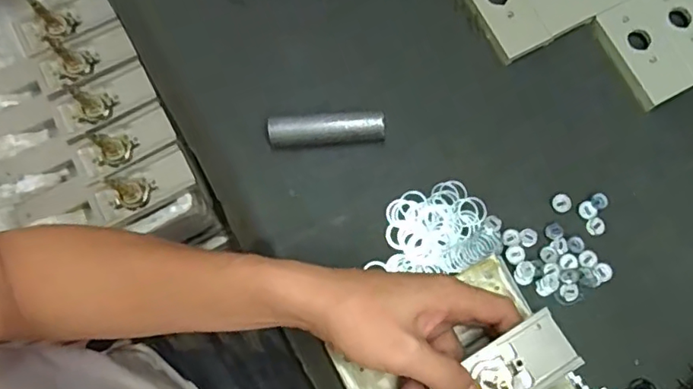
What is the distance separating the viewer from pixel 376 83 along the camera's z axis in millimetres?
484

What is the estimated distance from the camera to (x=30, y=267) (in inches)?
14.96

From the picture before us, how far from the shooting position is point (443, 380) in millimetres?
327

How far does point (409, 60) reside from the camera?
0.490 meters

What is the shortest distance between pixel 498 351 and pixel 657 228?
0.628 feet

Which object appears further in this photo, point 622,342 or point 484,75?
point 484,75

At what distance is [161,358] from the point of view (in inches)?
21.81

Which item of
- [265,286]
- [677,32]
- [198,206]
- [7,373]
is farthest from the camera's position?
[198,206]

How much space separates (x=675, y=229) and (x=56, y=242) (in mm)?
469

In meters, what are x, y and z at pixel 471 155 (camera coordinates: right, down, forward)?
(0.104, -0.032, 0.462)

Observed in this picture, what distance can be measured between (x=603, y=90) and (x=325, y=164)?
9.58 inches

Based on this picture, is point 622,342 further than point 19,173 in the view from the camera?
No

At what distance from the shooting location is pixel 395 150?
1.538 feet

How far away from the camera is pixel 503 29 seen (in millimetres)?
483

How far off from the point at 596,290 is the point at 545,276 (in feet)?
0.143

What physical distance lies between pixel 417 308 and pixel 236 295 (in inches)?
4.52

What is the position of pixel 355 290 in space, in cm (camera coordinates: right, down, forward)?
(0.6, 5.9, 34.0)

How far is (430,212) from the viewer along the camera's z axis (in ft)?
1.481

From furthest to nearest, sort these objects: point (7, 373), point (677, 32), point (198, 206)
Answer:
point (198, 206), point (677, 32), point (7, 373)

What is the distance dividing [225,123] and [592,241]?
1.044ft

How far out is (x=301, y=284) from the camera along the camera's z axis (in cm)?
34.2

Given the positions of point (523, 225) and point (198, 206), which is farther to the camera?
point (198, 206)

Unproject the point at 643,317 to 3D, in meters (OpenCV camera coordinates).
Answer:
(0.236, 0.097, 0.423)
